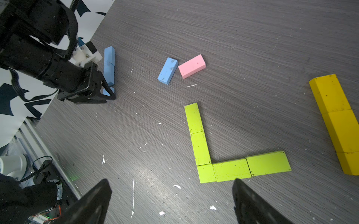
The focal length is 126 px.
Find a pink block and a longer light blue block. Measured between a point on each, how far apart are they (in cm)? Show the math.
Pink block: at (192, 66), depth ≈ 30.0 cm
Longer light blue block: at (108, 66), depth ≈ 38.5 cm
Offset in the image plane ≈ 24.4 cm
Depth offset = 38.5 − 30.0 = 8.5 cm
Total distance = √(offset in the image plane² + depth offset²) = √(24.4² + 8.5²) = 25.8 cm
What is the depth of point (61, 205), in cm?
32.6
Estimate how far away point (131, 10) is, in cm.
44.1
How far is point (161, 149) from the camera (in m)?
0.29
